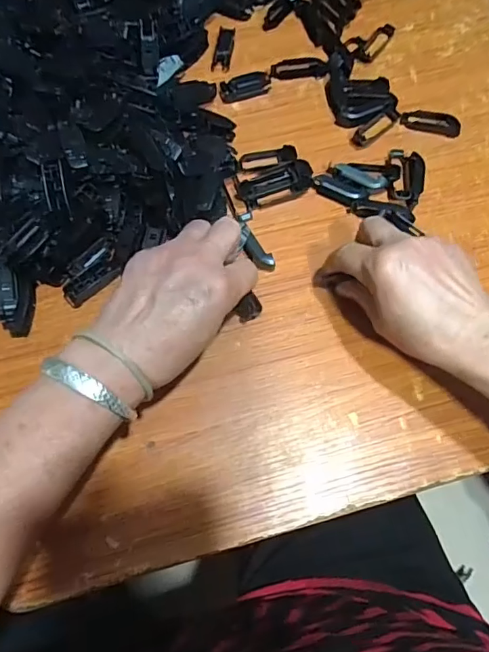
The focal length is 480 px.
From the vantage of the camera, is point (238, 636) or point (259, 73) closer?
point (238, 636)

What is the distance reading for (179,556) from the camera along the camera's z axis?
34.2cm

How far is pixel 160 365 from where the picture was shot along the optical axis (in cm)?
30.4

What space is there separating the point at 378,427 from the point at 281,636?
6.45 inches

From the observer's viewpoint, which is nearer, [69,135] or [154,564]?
[154,564]

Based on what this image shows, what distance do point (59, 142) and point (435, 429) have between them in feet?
1.210

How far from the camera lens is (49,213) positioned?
0.374 metres

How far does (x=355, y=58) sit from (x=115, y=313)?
37.4 centimetres

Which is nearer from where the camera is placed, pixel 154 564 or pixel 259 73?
pixel 154 564

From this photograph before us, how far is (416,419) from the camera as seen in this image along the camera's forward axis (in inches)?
14.87

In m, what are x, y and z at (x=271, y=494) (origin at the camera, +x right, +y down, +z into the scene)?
(0.020, 0.125, 0.358)

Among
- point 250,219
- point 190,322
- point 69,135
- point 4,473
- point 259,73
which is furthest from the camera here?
point 259,73

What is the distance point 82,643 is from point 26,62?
519 mm

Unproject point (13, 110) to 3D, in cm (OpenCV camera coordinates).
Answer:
(-18.9, -17.6, 39.3)

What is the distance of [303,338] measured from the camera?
398 mm

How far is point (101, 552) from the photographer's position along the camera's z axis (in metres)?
0.340

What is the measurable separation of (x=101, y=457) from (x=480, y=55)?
0.534m

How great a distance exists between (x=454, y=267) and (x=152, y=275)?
20.1 centimetres

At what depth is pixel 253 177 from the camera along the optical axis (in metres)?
0.438

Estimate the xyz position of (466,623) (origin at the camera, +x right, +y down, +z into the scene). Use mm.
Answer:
(191, 256, 414)

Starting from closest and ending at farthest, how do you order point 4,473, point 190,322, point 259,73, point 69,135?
1. point 4,473
2. point 190,322
3. point 69,135
4. point 259,73

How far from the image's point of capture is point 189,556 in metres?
0.341

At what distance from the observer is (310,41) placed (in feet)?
1.643
